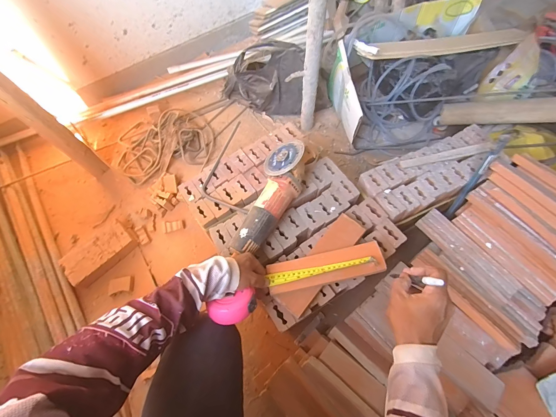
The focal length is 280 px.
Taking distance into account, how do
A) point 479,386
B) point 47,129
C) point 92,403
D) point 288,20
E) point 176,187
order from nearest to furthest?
1. point 92,403
2. point 479,386
3. point 176,187
4. point 47,129
5. point 288,20

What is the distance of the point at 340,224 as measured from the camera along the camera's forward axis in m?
0.608

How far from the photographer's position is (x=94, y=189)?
0.946m

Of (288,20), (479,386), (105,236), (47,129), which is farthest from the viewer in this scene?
(288,20)

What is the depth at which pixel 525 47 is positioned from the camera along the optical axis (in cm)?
87.9

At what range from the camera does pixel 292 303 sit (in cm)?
54.0

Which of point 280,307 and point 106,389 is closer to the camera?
point 106,389

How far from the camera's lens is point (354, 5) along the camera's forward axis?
1034 millimetres

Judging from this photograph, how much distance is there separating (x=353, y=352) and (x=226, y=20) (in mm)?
1247

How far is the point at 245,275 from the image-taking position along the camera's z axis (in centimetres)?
48.6

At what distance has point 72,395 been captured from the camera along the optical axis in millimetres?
290

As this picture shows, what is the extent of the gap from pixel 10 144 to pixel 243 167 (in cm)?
88.6

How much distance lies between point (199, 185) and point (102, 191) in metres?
0.486

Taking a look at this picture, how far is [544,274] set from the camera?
0.565 m

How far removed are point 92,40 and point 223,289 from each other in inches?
40.04

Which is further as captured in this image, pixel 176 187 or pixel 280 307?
pixel 176 187

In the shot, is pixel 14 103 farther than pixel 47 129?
No

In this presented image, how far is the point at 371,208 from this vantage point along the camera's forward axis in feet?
2.100

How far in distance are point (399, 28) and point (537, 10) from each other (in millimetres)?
909

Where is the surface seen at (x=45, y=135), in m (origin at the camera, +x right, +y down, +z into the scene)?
(-0.864, -0.272, 1.026)

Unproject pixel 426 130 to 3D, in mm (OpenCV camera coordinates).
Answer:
(513, -269, 957)

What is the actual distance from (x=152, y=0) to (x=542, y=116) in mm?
1279

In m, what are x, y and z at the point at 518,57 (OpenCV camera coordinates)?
(0.774, -0.488, 0.891)
